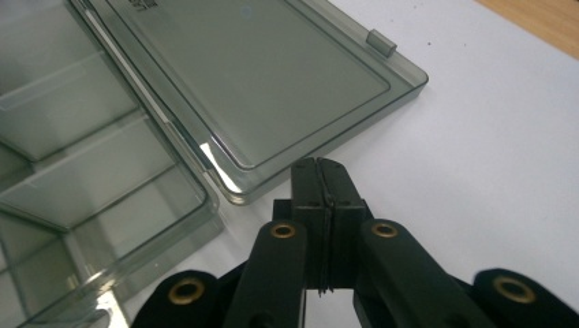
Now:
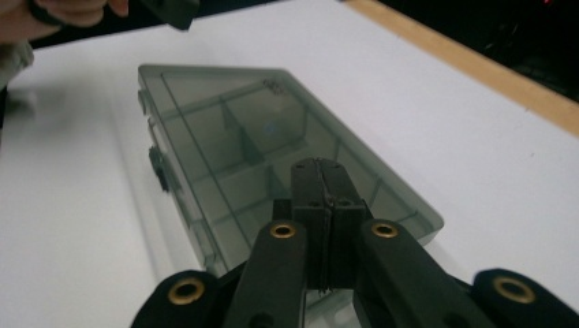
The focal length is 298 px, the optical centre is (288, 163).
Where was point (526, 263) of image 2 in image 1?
[392, 204]
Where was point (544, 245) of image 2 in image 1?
[420, 174]
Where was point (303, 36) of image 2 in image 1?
out of view
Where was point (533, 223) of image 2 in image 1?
[413, 144]
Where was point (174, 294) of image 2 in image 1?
on the gripper
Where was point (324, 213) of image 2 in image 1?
on the gripper
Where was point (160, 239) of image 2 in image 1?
out of view
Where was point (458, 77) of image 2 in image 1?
out of view
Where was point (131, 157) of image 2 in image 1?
out of view
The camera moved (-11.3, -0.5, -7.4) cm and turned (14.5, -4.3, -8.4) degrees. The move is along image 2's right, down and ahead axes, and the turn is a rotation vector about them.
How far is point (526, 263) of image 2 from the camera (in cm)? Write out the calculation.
In image 1: (392, 204)
Lens distortion: small
With the camera's turn undone = (392, 204) rotated by (-14.5, 4.3, 8.4) degrees = (413, 307)
Disparity in x = 413 − 526 = -113 px
Pixels from centre = 413 − 288 = 125 px
Depth = (focal length × move right − pixels from centre × move ahead) ÷ disparity = (298 × (-11.3) − 125 × (-7.4)) ÷ (-113) = (-3367.4 − (-925)) ÷ (-113) = -2442.4 ÷ (-113) = 21.6 cm
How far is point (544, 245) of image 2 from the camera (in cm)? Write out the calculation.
In image 1: (420, 174)
Lens distortion: small
With the camera's turn undone = (420, 174) rotated by (-14.5, 4.3, 8.4) degrees = (446, 277)
Disparity in x = 446 − 544 = -98 px
Pixels from centre = 446 − 288 = 158 px
Depth = (focal length × move right − pixels from centre × move ahead) ÷ disparity = (298 × (-11.3) − 158 × (-7.4)) ÷ (-98) = (-3367.4 − (-1169.2)) ÷ (-98) = -2198.2 ÷ (-98) = 22.4 cm
